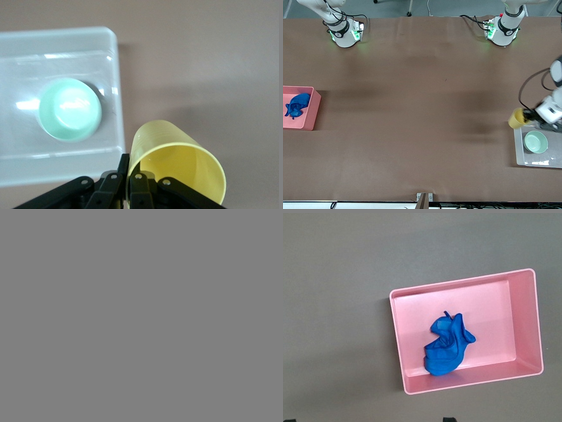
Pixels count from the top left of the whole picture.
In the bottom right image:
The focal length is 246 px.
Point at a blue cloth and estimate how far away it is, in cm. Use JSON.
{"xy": [447, 345], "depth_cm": 61.6}
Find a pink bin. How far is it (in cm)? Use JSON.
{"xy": [467, 382], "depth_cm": 57.0}
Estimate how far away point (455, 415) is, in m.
0.666
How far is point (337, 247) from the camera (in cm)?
61.6
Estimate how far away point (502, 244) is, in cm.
61.0
